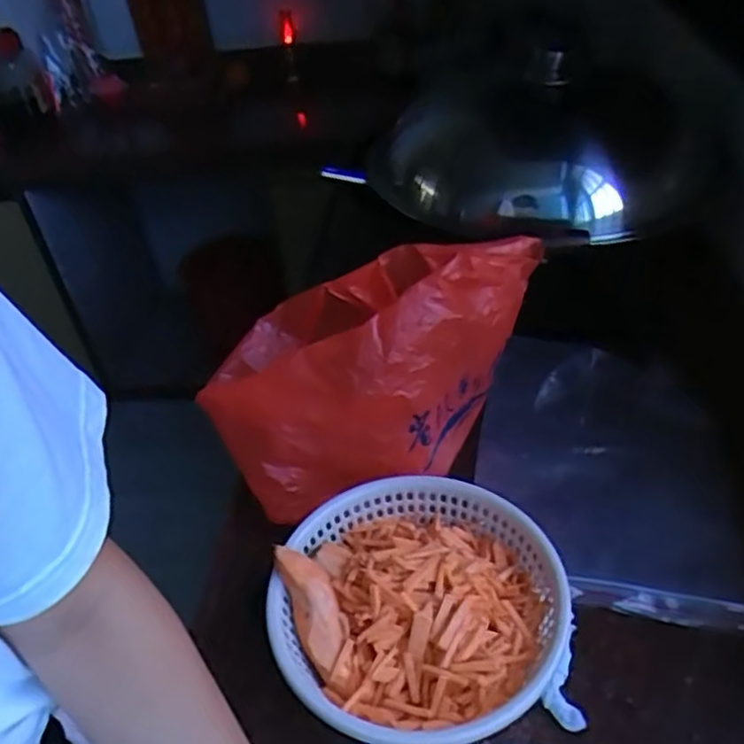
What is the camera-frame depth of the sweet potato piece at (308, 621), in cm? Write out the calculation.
Edge pixels: (284, 546), (327, 680)
Physical span across the line of sight ≈ 10.7 cm
Span in the image = √((327 - 284)² + (680 - 546)²) = 141 px
Focal length ≈ 680 px
Depth = focal length · physical span / span in the image = 680 · 10.7 / 141 = 51.6 cm
